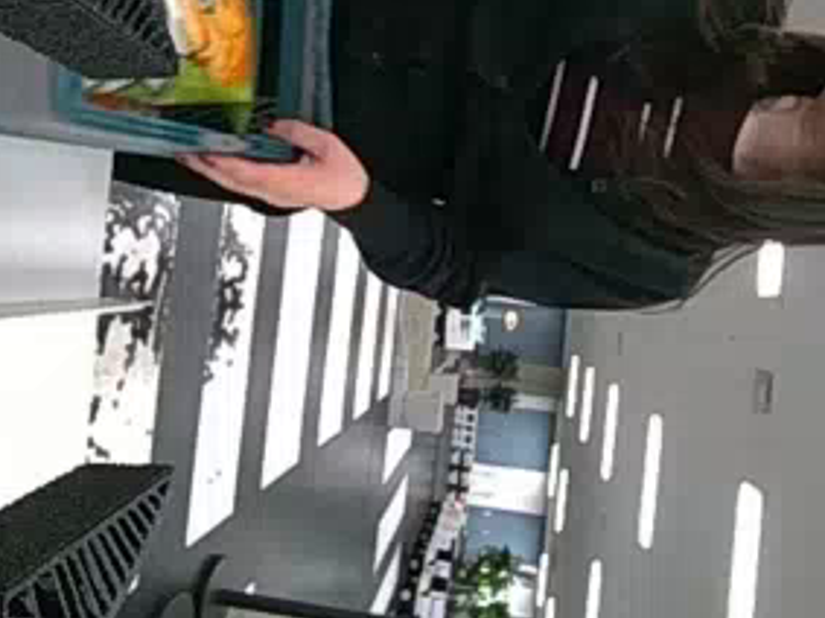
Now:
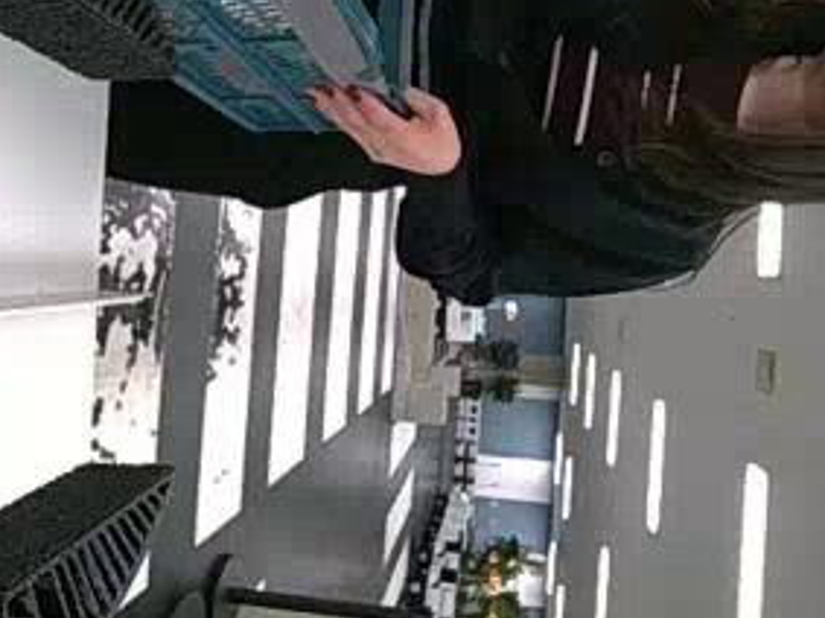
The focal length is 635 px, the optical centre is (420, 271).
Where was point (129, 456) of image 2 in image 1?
[124, 454]
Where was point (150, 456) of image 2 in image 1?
[145, 455]
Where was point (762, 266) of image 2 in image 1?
[762, 287]
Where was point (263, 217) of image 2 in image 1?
[266, 220]
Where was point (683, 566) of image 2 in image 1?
[674, 584]
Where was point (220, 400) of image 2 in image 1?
[216, 401]
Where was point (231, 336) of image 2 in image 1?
[230, 338]
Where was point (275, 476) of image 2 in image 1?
[268, 479]
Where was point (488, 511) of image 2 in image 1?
[481, 520]
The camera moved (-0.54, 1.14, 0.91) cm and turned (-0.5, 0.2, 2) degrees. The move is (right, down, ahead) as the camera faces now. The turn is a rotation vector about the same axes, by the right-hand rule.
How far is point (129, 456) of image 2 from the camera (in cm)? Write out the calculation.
Same point in image 1: (124, 454)
Lens distortion: small
Corrected for the turn = (124, 454) rotated by (0.5, -0.2, -2) degrees = (129, 459)
Shift in y = 459 - 456 = 3 px, too small to triangulate
Depth by eye ~ 191.3 cm
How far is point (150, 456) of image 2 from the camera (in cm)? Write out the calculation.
Same point in image 1: (145, 455)
Lens distortion: small
Corrected for the turn = (145, 455) rotated by (0.5, -0.2, -2) degrees = (150, 459)
Shift in y = 459 - 456 = 3 px, too small to triangulate
Depth by eye ~ 202.1 cm
